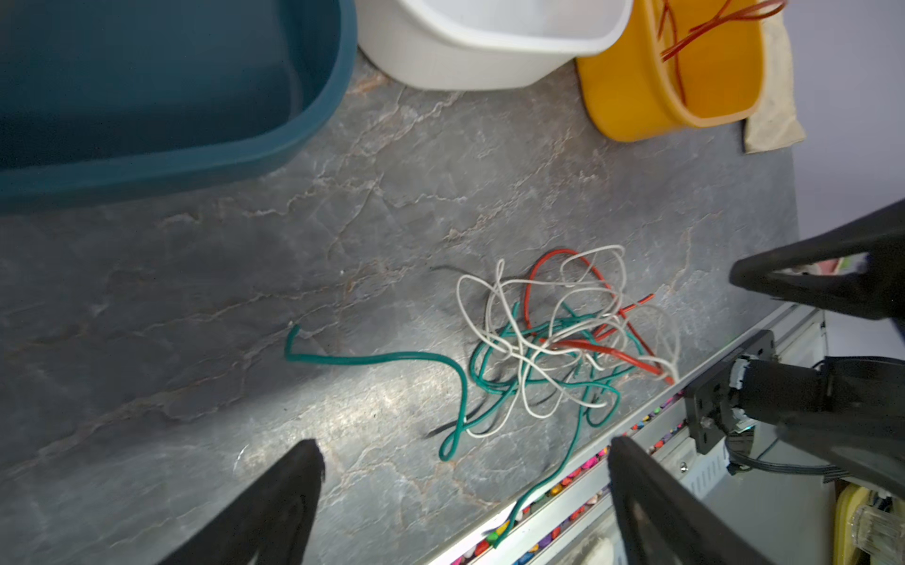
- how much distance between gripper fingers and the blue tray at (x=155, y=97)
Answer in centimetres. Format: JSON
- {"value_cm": 17.7}
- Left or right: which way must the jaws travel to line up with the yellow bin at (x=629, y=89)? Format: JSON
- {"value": "right"}
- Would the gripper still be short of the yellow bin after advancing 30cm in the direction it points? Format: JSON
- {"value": false}
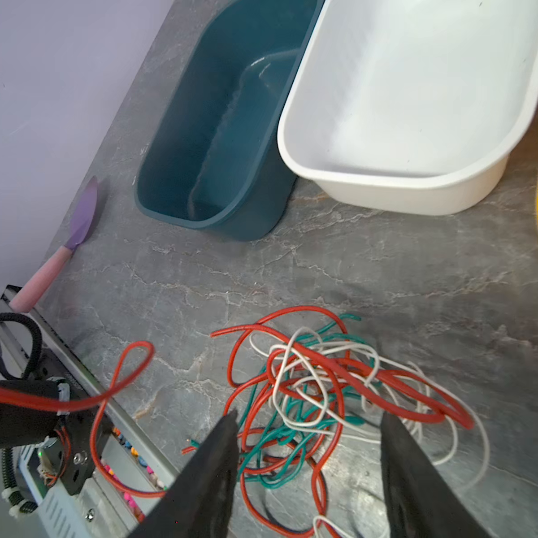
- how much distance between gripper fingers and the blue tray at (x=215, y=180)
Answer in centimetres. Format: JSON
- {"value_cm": 30.9}
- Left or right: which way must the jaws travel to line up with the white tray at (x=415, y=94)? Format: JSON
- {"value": "right"}
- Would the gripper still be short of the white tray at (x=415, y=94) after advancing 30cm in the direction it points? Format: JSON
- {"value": false}
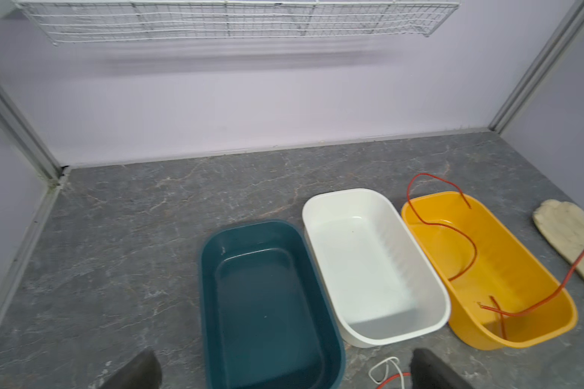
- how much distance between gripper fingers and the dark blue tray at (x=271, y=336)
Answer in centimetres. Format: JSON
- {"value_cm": 29.4}
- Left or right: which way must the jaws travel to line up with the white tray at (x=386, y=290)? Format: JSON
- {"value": "right"}
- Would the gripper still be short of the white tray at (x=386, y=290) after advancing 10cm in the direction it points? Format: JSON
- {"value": true}
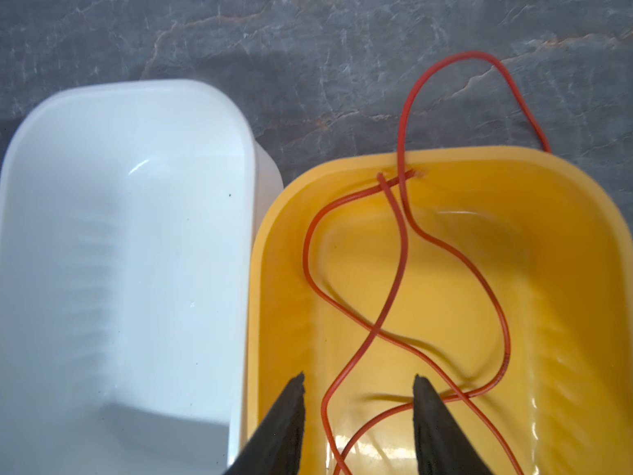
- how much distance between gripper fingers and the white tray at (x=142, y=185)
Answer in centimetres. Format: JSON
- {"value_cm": 22.7}
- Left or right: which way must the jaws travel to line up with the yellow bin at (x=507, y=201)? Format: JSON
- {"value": "right"}
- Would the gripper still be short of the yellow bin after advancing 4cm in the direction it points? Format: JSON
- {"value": true}
